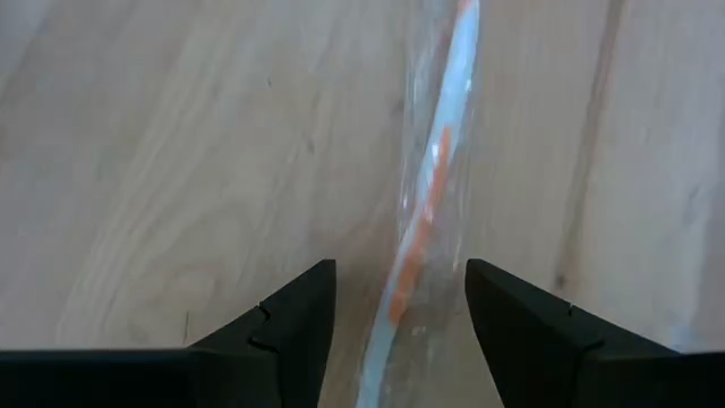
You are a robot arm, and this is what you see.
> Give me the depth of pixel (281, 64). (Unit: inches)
4.8 inches
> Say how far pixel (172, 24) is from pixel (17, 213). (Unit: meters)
0.075 meters
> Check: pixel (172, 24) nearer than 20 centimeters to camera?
yes
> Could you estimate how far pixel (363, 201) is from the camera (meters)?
0.114 meters
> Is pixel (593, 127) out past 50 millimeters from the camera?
yes
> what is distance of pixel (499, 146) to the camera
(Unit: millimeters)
119 millimeters
